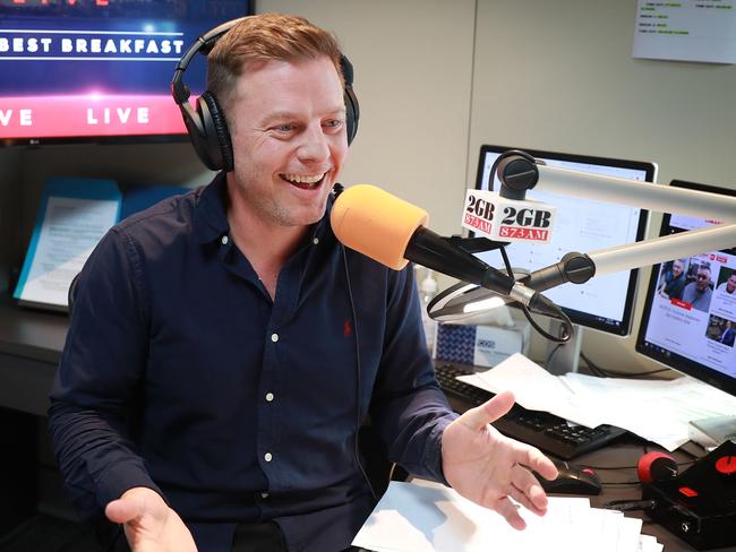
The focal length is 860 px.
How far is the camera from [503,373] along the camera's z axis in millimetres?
1914

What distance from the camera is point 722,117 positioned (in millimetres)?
1947

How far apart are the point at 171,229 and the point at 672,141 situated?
119 cm

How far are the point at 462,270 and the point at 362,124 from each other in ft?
4.55

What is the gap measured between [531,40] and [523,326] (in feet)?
2.29

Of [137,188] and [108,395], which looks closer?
[108,395]

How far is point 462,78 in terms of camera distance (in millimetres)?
2199

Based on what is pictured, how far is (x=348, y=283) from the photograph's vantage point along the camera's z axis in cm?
155

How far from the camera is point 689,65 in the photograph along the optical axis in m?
1.96

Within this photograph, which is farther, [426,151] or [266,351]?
[426,151]

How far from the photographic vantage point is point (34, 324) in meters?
2.21

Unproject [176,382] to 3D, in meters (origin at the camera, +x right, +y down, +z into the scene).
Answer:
(-0.32, 0.18, 1.46)

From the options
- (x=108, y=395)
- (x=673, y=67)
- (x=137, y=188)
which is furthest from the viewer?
(x=137, y=188)

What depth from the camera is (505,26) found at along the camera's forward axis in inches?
83.6

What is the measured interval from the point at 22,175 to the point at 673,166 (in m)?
1.85

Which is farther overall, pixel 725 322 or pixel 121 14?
pixel 121 14

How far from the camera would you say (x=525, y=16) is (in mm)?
2094

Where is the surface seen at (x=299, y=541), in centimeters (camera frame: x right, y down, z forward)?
(-11, 44, 144)

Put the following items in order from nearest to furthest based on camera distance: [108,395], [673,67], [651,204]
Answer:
[651,204], [108,395], [673,67]

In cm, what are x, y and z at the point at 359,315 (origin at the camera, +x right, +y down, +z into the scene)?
(-2, 7, 156)

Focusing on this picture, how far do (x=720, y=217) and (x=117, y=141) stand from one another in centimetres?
161

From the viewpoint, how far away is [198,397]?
1458 millimetres

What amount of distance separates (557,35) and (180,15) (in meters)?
0.98
